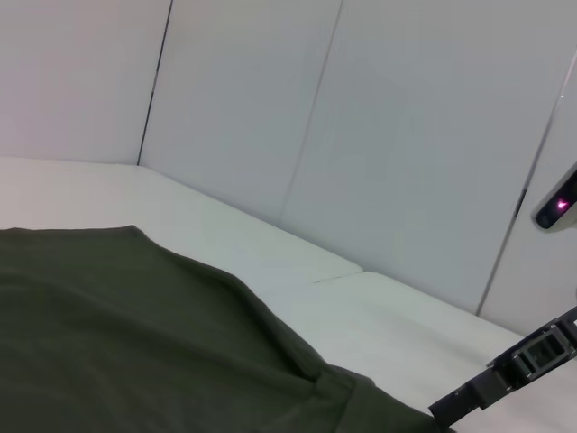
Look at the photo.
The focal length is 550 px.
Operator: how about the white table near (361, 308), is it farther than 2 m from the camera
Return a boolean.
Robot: False
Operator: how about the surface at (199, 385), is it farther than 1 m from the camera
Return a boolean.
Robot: False
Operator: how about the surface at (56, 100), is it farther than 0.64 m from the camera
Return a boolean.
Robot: True
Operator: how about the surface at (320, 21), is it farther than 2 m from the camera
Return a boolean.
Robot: False
